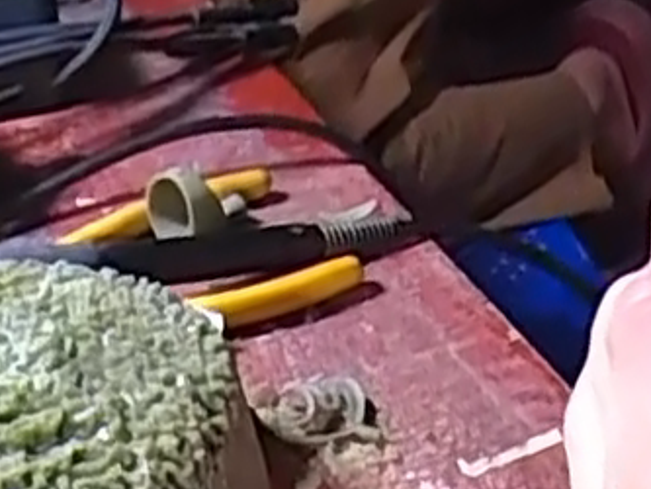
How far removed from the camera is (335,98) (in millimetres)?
851

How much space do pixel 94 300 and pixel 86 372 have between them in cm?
3.0

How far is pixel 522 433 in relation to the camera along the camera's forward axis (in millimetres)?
309

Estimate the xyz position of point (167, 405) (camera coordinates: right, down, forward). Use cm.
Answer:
(-3.3, 3.3, 25.2)

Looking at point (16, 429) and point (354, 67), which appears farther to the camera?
point (354, 67)

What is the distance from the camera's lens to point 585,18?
1.101 m

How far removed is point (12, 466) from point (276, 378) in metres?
0.102

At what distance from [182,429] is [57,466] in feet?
0.086

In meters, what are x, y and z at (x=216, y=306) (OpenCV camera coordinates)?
(-0.030, 0.017, 0.341)

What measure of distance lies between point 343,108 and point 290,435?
22.44 inches

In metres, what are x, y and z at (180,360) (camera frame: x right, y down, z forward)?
(-0.031, 0.025, 0.266)

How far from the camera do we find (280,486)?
0.958 feet

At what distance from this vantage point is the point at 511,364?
1.090 ft

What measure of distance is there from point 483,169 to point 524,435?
0.638 meters

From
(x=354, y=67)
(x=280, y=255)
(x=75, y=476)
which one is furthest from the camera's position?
(x=354, y=67)

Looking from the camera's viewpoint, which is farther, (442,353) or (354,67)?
(354,67)

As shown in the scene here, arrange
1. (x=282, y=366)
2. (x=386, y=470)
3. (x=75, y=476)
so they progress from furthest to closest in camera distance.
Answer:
(x=282, y=366) > (x=386, y=470) > (x=75, y=476)

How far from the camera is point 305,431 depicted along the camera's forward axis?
30.8 cm

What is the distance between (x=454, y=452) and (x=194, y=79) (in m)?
0.235

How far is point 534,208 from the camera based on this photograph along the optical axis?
3.182ft

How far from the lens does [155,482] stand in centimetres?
23.8

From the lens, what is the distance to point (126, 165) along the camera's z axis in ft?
1.370

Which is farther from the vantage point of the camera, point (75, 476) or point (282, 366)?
point (282, 366)
